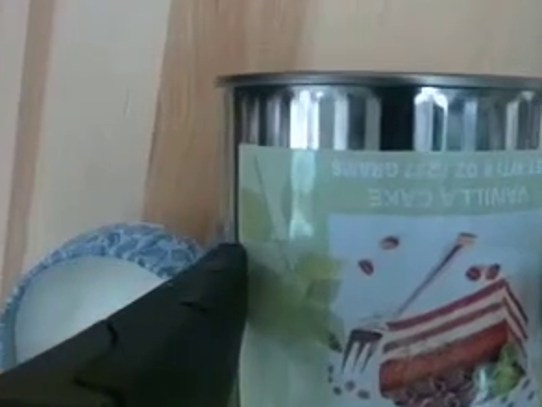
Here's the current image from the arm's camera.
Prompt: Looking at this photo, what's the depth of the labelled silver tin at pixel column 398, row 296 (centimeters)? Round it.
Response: around 9 cm

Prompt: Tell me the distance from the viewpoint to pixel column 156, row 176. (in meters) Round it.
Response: around 0.17 m

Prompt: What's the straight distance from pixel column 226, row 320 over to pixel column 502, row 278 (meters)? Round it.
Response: around 0.04 m

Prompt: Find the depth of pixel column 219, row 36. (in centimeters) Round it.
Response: around 16 cm

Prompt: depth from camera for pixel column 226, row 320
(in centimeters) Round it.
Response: around 9 cm

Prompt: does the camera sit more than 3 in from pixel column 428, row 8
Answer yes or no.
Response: yes

